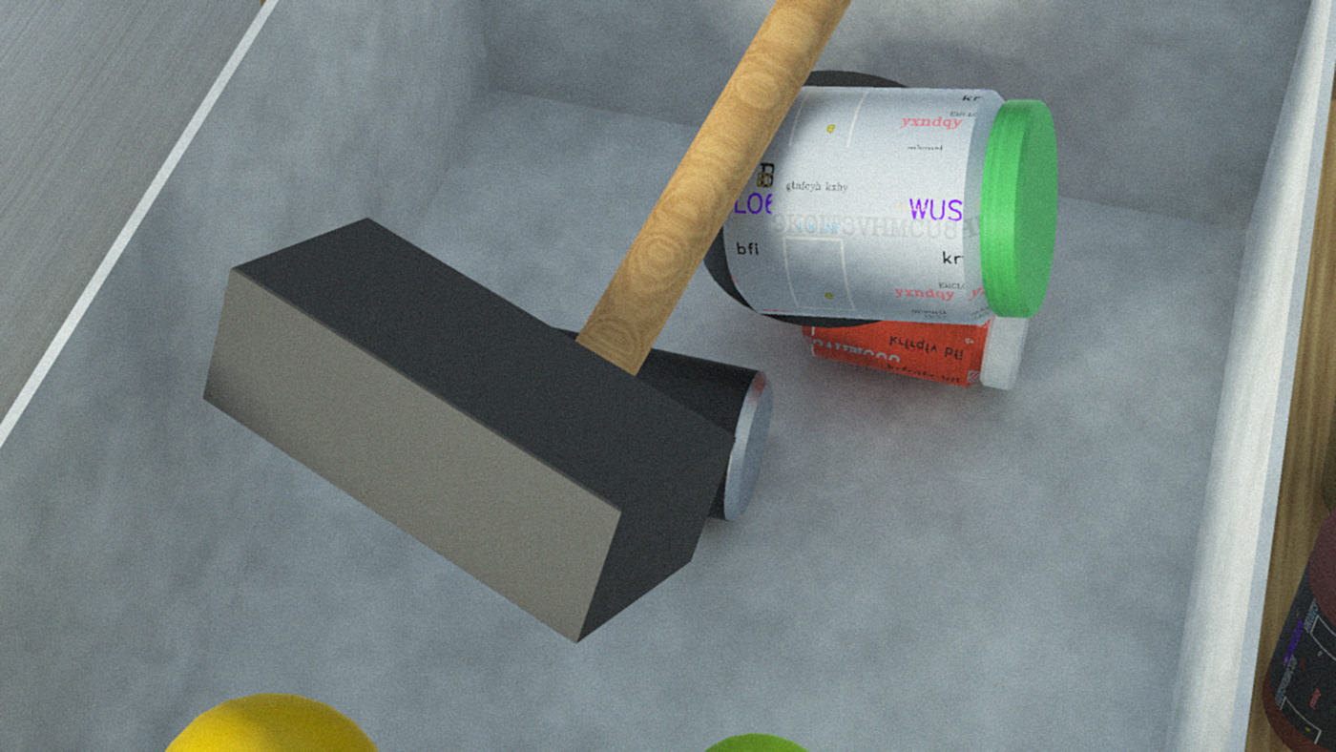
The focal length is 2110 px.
Question: What depth would a depth sensor at the camera report for the box at 467,423?
Answer: about 67.5 cm

Question: What depth would a depth sensor at the camera report for point 622,650?
Answer: about 88.2 cm

Question: What depth would a depth sensor at the camera report for the jar at 900,207?
Answer: about 77.0 cm

